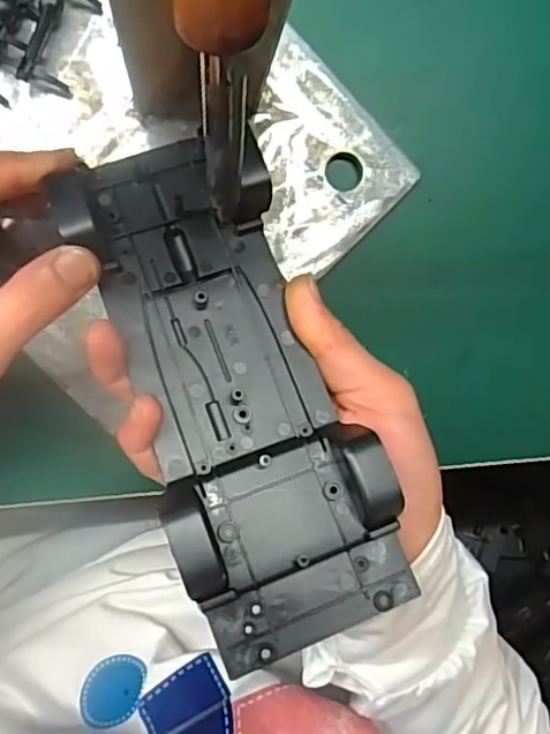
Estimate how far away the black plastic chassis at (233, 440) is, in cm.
23.6
